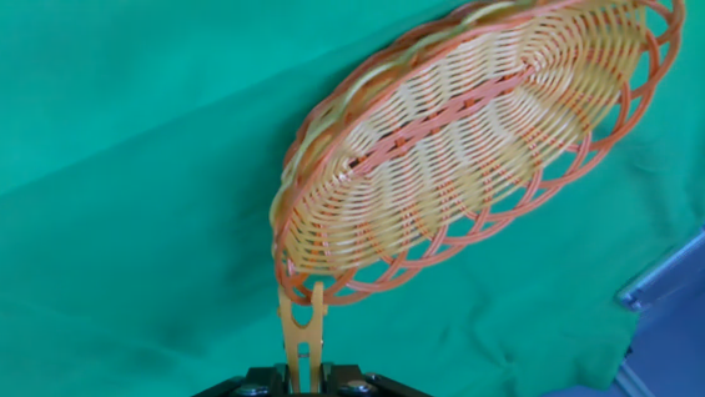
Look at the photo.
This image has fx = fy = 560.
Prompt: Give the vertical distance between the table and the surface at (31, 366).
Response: 0.0 inches

